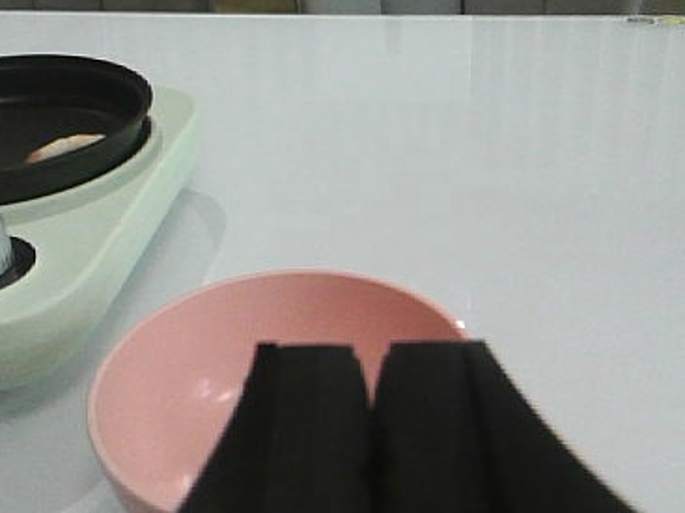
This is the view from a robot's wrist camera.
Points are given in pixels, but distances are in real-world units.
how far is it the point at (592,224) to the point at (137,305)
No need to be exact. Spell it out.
Two hundred fifty-nine millimetres
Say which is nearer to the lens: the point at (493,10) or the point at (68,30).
The point at (68,30)
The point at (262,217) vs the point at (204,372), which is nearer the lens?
The point at (204,372)
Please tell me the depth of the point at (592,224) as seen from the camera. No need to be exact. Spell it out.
Five hundred thirty-one millimetres
